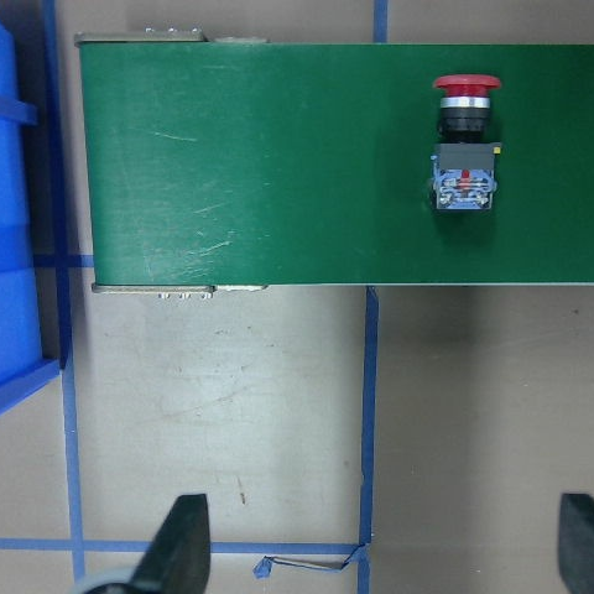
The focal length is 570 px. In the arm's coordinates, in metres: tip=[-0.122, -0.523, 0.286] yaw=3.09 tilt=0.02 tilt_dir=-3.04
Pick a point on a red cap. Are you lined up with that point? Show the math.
Red cap: pixel (458, 86)
Spot straight below the gripper: (357, 331)
Gap right in the picture ≈ 0.062 m
Gap up in the picture ≈ 0.163 m
Picture right, in the arm's axes = (cos(yaw), sin(yaw)) = (cos(3.09), sin(3.09)) = (-0.999, 0.052)
Picture up, in the arm's axes = (-sin(yaw), cos(yaw)) = (-0.052, -0.999)
Move = gap right × picture right + gap up × picture up = 0.062 × (-0.999, 0.052) + 0.163 × (-0.052, -0.999) = (-0.070, -0.160) m
Goal = tip + move = (-0.122, -0.523) + (-0.070, -0.160) = (-0.192, -0.683) m
Distance to move = √((-0.070)² + (-0.160)²) = 0.175 m
Lined up (within 0.02 m)? 0.175 ≥ 0.02, so no
